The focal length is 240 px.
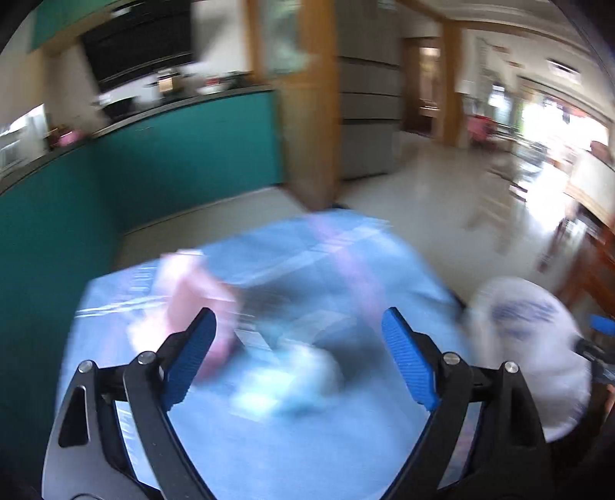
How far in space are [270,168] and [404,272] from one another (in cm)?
156.1

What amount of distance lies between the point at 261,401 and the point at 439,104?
14.926 ft

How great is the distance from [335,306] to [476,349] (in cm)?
18.5

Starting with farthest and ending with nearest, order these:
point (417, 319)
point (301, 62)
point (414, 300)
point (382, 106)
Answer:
point (382, 106) → point (301, 62) → point (414, 300) → point (417, 319)

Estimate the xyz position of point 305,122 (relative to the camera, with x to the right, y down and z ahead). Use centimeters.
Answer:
(4.3, -70.9, 120.8)

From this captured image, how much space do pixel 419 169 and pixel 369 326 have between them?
2.325 metres

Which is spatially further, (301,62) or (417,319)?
(301,62)

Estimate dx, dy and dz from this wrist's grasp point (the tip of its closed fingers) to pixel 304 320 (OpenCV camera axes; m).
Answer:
(0.008, 0.049, 0.133)

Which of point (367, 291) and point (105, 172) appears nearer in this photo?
point (367, 291)

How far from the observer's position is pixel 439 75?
8.626 ft

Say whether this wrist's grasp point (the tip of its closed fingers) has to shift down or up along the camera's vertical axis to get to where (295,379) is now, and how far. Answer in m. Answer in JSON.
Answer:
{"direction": "down", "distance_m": 0.065}

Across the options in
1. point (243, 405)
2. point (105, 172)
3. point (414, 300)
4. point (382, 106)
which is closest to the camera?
point (243, 405)

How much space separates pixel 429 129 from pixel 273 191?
427.9 cm

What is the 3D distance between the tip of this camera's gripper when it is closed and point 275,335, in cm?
13.9

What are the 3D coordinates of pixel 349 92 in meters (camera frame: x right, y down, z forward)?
(0.365, -1.098, 1.389)

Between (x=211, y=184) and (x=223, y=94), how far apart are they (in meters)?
0.640

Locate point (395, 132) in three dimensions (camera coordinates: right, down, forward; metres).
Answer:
(0.837, -0.982, 1.727)

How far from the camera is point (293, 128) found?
1366 millimetres

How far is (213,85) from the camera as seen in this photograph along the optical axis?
48.13 inches

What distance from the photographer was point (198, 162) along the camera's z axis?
1425 millimetres

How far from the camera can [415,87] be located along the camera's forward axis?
11.446 feet

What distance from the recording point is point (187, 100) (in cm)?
116.3

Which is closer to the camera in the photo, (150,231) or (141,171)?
(141,171)

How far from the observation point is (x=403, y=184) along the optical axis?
175.4 cm

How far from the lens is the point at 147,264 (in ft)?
1.203

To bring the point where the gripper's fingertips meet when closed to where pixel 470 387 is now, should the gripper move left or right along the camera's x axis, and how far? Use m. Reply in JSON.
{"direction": "right", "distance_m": 0.055}

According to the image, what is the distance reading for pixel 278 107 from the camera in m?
1.442
